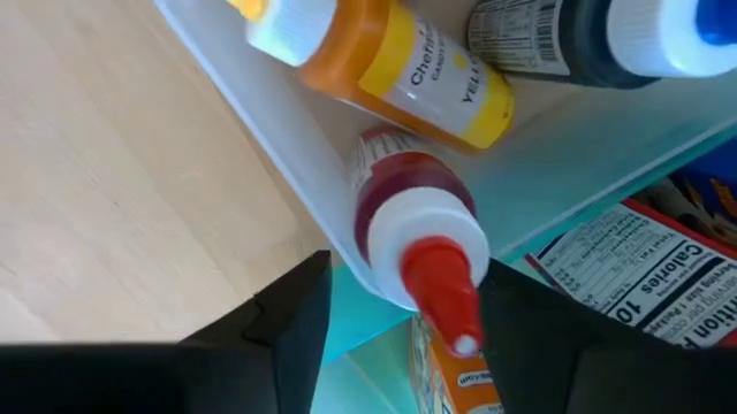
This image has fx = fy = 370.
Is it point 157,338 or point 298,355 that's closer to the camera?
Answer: Point 298,355.
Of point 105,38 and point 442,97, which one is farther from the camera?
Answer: Point 105,38.
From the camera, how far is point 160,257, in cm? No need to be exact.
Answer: 18 cm.
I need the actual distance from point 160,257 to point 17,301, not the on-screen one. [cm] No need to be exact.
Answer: 8 cm.
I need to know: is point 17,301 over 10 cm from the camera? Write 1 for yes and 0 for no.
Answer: 1
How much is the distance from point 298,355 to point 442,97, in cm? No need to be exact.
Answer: 9 cm.
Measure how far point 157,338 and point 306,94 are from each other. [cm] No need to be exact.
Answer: 15 cm.
